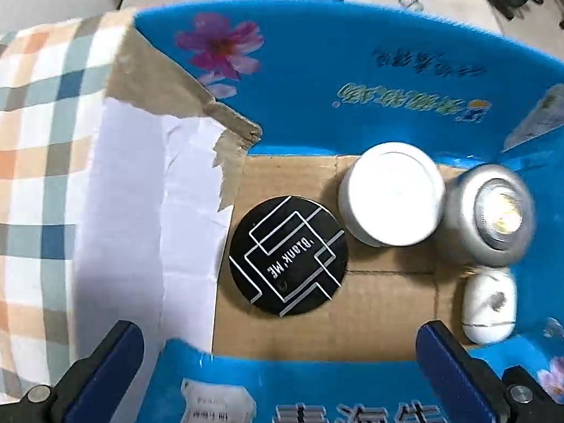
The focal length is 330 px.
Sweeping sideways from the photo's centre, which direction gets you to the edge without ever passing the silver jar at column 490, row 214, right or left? left
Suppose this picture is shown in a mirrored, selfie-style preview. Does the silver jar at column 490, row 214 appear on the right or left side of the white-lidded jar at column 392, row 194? left
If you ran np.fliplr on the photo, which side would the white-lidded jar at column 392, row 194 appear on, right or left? left
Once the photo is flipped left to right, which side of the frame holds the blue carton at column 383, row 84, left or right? left
